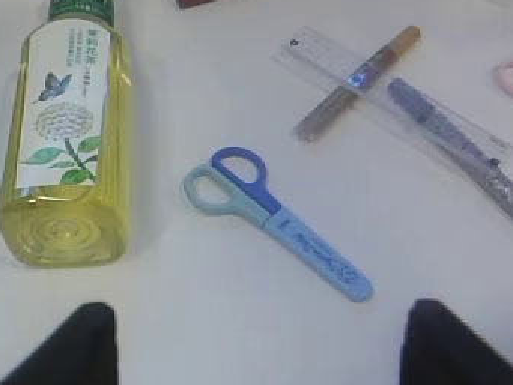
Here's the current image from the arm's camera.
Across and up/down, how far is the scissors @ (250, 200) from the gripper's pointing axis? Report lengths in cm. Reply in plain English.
It's 0.2 centimetres left and 10.1 centimetres down.
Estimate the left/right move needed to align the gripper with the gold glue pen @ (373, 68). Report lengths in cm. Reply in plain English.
8.0 centimetres right.
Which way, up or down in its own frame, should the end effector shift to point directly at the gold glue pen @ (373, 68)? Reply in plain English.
Move the gripper down.
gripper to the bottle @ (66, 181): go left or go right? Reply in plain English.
Left for the bottle.
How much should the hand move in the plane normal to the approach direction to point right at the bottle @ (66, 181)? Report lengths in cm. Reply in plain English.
It's 8.8 centimetres left and 6.3 centimetres down in the gripper's frame.
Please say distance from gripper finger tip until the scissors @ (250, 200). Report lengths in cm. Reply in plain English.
About 30.0 centimetres from the scissors @ (250, 200).
